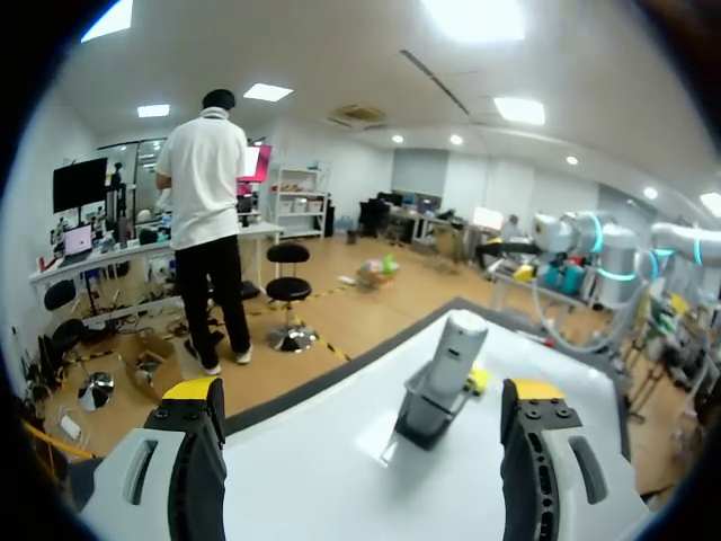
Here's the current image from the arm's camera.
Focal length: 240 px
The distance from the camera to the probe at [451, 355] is 23.3 centimetres.
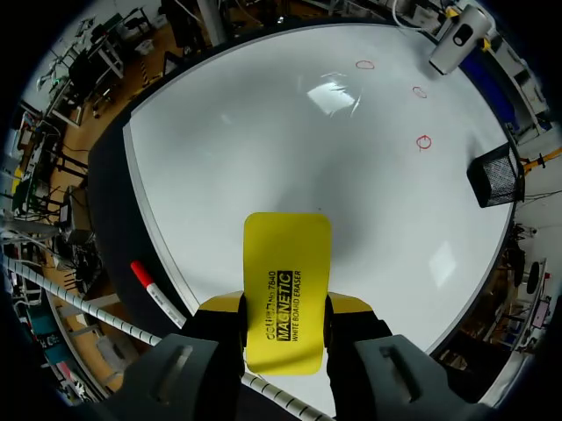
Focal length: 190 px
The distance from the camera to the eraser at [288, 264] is 9.3 centimetres.
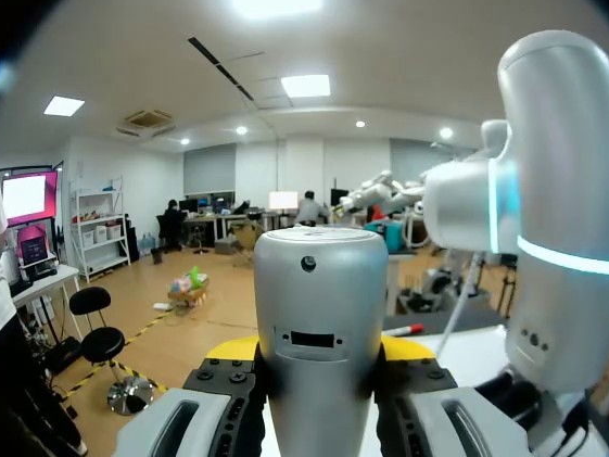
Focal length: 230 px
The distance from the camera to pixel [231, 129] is 413.1 centimetres.
